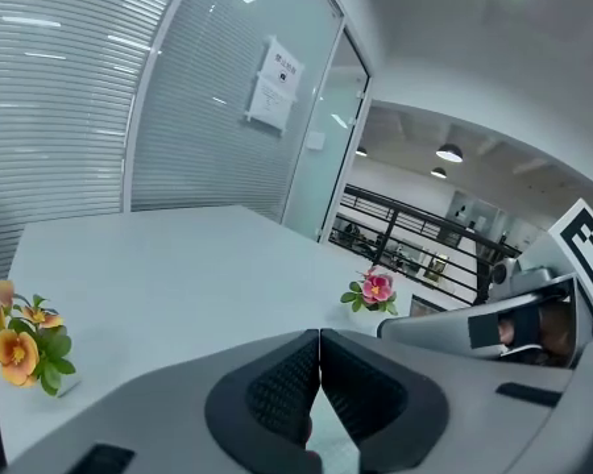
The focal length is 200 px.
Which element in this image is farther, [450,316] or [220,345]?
[220,345]

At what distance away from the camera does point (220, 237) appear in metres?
0.700

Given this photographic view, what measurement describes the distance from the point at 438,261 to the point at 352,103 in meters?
2.399

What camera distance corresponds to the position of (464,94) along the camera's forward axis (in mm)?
1490

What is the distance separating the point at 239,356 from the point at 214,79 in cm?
104.4

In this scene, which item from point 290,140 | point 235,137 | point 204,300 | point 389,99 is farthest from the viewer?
point 389,99

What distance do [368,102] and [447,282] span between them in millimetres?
2599

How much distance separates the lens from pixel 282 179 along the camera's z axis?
4.679 ft

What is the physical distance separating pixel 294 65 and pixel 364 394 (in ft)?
4.766

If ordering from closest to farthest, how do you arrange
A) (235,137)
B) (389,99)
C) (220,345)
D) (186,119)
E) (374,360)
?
(374,360), (220,345), (186,119), (235,137), (389,99)

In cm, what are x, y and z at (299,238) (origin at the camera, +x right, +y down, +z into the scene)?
(1.4, 0.9, 89.6)

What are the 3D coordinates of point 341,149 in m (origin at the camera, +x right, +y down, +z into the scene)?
(0.524, -1.040, 2.184)

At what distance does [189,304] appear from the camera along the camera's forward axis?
0.378 metres

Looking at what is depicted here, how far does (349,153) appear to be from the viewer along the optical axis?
7.160 feet

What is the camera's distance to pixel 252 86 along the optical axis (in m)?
0.878

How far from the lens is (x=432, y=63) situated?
5.177 ft

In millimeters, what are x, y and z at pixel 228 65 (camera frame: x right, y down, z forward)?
(-330, -784, 725)

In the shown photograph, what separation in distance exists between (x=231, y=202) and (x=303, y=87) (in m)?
0.908

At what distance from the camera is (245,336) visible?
1.138 feet

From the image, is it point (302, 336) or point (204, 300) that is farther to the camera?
point (204, 300)

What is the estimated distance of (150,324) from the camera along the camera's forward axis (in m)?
0.303

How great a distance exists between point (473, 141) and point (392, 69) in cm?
273.4

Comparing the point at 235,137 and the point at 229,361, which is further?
the point at 235,137
